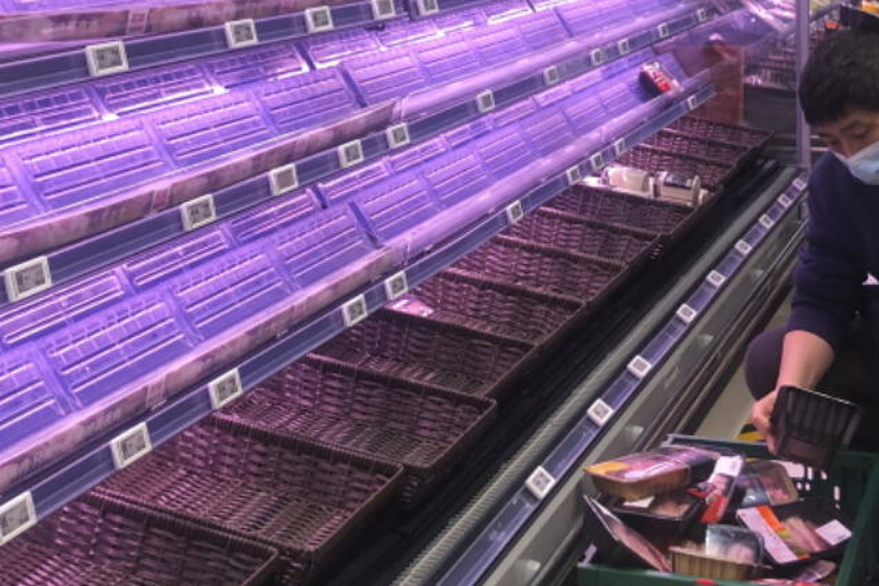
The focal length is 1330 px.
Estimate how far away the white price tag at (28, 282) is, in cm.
184.5
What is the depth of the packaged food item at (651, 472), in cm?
269.4
